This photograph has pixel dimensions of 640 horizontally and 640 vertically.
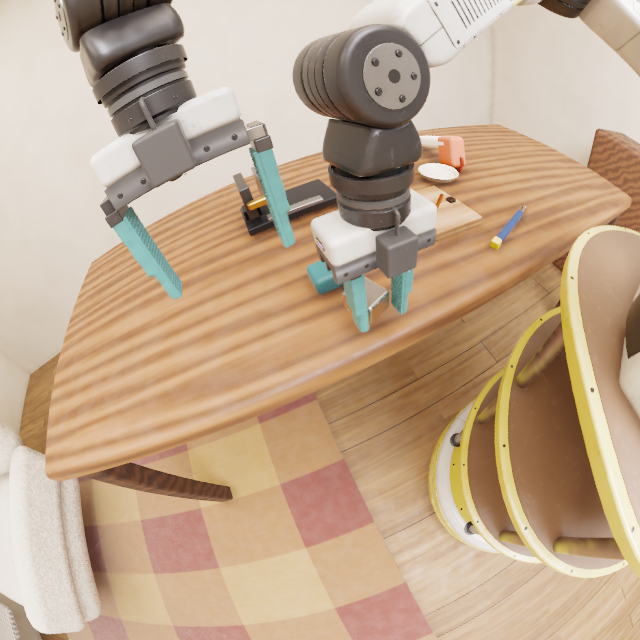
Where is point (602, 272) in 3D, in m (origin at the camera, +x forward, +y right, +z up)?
(0.219, 0.370, 0.062)

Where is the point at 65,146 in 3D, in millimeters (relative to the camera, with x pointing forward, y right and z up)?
(856, -1463, 997)

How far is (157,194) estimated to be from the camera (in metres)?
1.379

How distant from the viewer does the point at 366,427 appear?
1034 mm

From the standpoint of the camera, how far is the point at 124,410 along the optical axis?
37.0 centimetres

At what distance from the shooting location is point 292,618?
22.75 inches

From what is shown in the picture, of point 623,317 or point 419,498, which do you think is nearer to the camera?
point 623,317

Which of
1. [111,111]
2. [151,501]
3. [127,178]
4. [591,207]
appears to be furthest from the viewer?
[151,501]

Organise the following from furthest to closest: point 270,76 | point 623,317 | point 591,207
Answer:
point 270,76 → point 591,207 → point 623,317

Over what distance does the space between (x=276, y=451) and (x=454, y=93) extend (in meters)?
2.698

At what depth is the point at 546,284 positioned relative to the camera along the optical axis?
1245 mm

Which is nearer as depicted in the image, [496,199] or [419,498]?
[496,199]

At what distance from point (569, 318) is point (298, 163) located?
0.879m

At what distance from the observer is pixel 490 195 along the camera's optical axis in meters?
0.542

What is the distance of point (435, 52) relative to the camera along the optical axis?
0.355 feet

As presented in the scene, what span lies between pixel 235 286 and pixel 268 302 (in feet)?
0.293

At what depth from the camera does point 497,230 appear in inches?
18.16

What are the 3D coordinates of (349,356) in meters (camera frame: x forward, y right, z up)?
(0.364, 0.039, -0.049)

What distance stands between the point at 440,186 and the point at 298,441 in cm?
101.8

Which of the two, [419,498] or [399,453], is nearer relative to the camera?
[419,498]

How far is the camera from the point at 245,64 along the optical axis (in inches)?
40.03

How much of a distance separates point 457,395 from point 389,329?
0.865 meters

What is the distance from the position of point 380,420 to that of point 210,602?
109.7 centimetres
